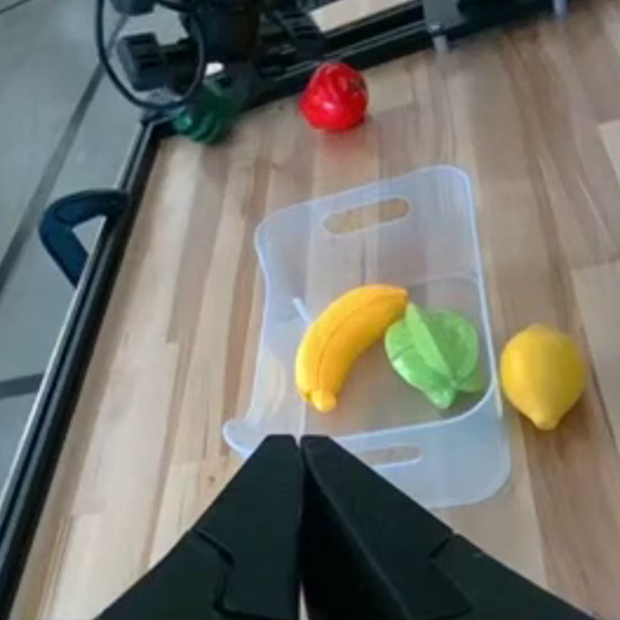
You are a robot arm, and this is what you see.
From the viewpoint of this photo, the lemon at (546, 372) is 39 cm away.
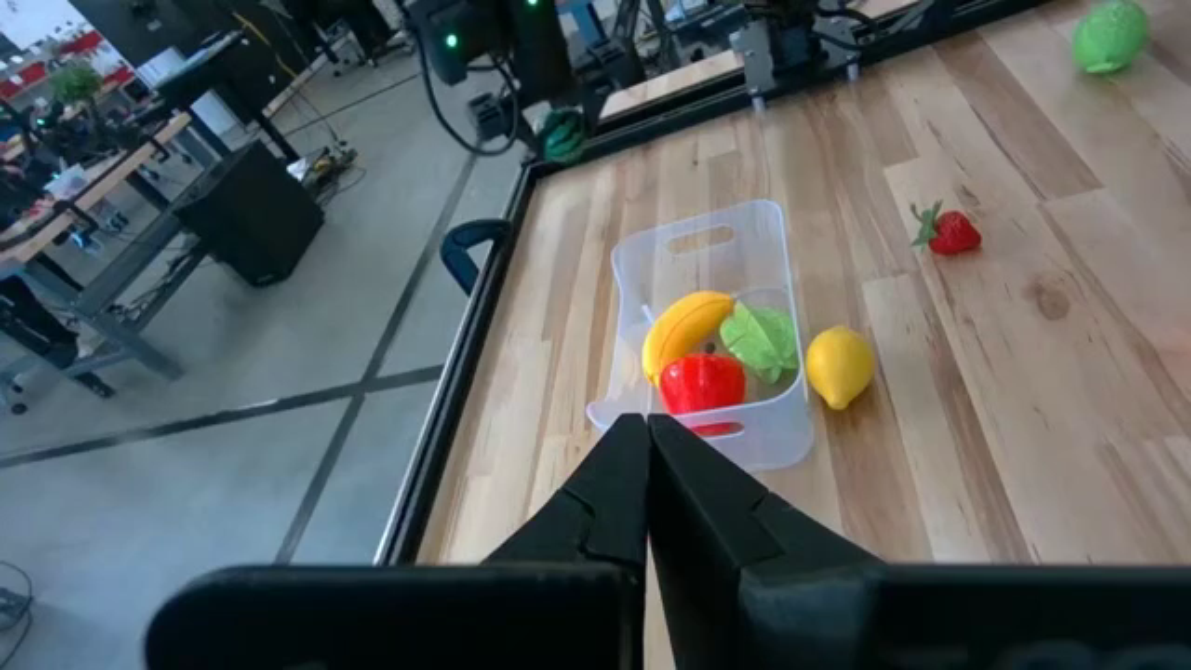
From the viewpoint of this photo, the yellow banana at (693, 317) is 45 cm away.
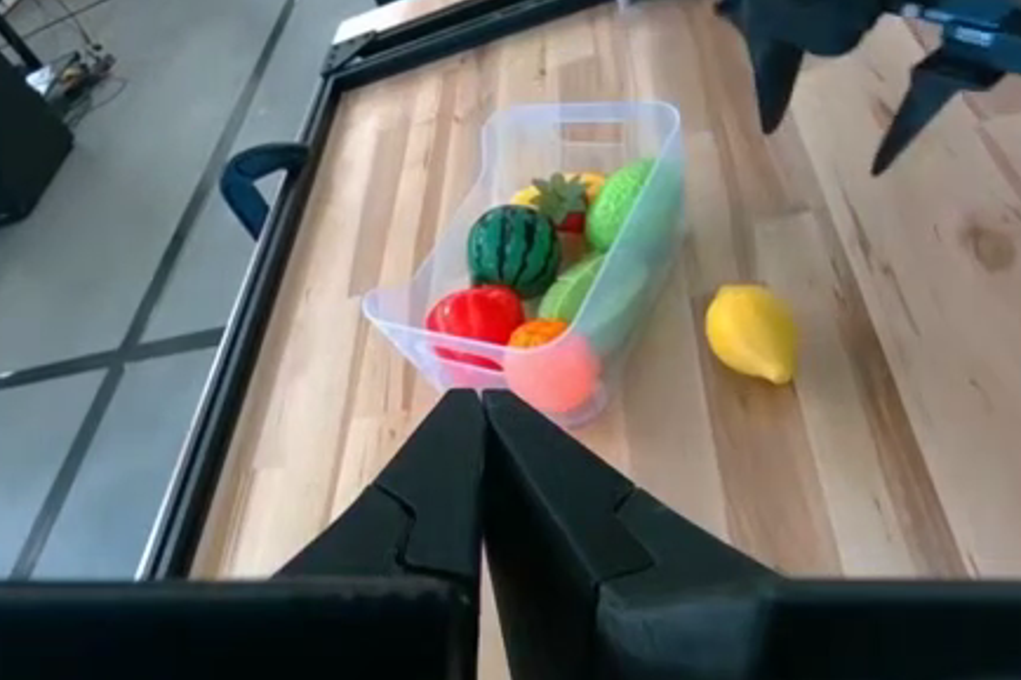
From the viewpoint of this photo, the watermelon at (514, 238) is 45 cm away.
